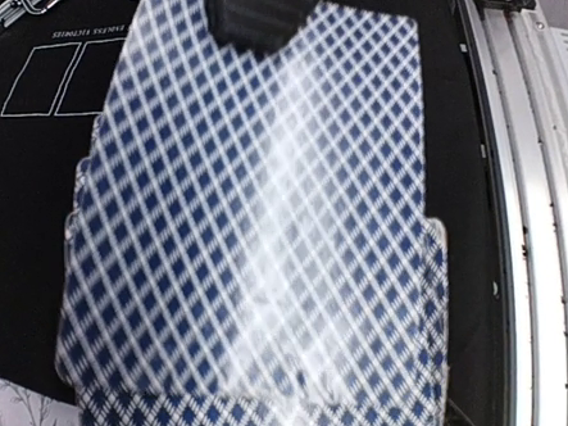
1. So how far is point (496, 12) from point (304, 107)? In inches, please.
16.0in
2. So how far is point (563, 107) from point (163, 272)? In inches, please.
15.3in
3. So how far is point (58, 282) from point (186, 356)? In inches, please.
11.8in
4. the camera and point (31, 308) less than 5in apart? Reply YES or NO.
NO
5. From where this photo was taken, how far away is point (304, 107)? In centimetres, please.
7.9cm
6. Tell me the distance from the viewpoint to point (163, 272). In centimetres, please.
6.4cm
